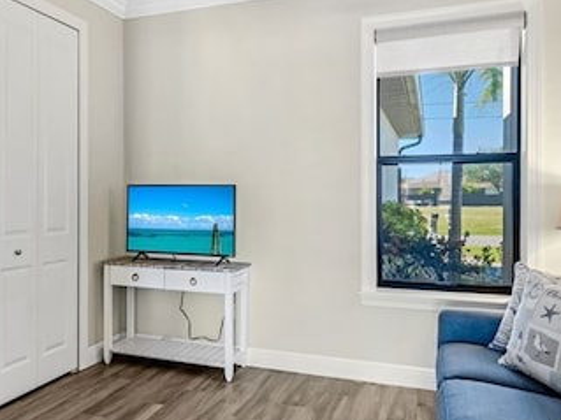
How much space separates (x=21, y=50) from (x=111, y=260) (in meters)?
1.57

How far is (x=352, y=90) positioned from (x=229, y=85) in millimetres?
908

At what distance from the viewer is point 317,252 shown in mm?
3450

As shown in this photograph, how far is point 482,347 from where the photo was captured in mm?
2499

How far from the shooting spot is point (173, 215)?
352cm

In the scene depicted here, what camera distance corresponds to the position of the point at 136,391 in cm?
307

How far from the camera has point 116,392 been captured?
303cm

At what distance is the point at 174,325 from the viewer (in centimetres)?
376

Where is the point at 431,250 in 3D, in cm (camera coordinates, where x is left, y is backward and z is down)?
(-100, -343, 27)

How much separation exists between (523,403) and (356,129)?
1964mm

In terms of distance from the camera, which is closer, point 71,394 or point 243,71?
point 71,394

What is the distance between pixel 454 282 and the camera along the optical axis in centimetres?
339

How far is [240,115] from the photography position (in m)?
3.60

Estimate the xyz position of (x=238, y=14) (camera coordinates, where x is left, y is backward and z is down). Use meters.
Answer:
(0.33, -3.58, -1.44)

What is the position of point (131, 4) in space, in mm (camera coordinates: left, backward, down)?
(1191, -3761, -1623)

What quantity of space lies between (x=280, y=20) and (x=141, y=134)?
138 centimetres

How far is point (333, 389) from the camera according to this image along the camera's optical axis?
3205 mm

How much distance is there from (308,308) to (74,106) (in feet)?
7.07

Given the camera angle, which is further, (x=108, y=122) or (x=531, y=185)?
(x=108, y=122)

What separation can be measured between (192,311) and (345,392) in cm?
127

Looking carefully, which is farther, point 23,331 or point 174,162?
point 174,162
